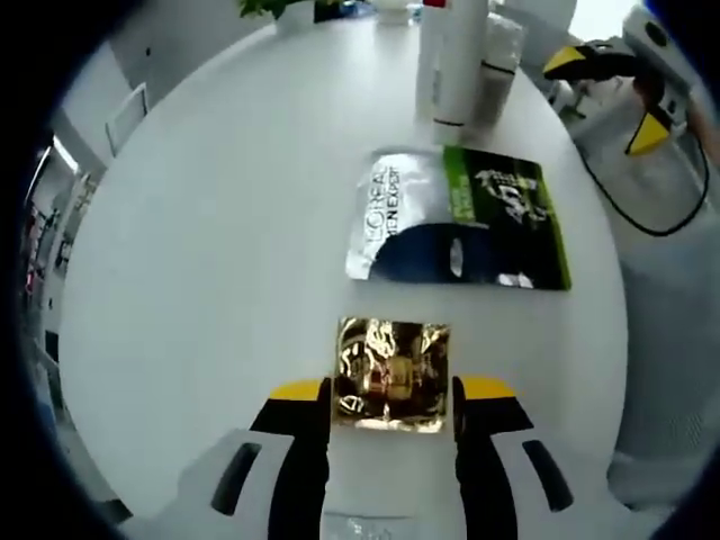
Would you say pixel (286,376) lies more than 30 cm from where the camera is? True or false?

False

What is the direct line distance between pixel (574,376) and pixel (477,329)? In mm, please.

It comes to 89 mm.

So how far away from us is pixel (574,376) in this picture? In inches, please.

It's about 4.6 in away.

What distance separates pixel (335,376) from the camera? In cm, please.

Around 12.3 cm.

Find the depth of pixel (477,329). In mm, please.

Approximately 130 mm.

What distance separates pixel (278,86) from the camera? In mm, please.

Pixel (278,86) sits about 235 mm away.

